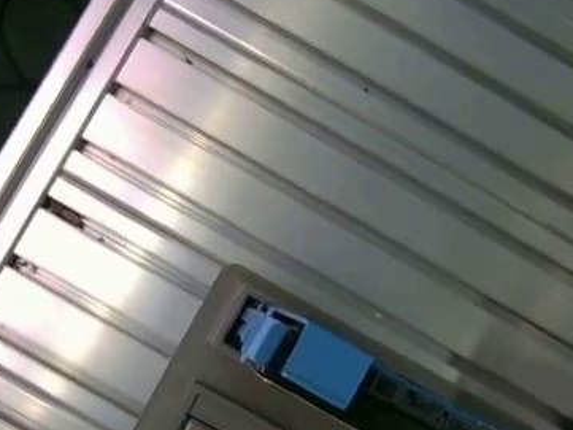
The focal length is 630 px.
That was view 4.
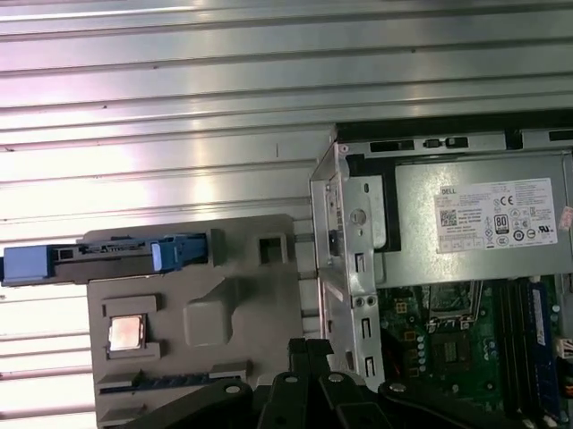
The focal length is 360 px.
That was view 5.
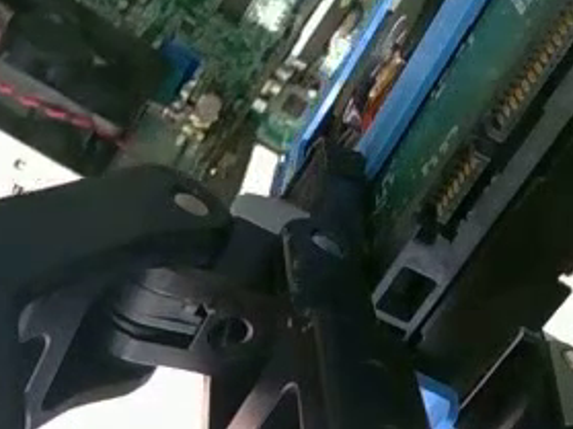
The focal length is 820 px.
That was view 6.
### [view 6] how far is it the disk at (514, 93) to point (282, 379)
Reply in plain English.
Just about 2.1in.

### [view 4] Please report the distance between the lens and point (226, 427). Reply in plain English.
Somewhere near 13.8in.

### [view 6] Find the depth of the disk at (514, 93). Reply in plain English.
4.5in or so.

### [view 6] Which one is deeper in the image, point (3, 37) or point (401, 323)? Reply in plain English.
It's point (3, 37).

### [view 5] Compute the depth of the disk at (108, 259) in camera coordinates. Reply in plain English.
Approximately 8.7in.

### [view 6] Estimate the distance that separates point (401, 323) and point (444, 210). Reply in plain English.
The distance is about 0.8in.

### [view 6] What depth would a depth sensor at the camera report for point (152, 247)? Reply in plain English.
Its depth is about 4.2in.

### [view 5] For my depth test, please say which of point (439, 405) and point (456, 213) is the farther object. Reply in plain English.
Point (456, 213), I'd say.

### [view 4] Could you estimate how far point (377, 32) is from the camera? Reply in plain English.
Looks like 16.0in.

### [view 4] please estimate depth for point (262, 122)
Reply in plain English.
Roughly 15.3in.

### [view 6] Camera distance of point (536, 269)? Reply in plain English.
That's 4.8in.

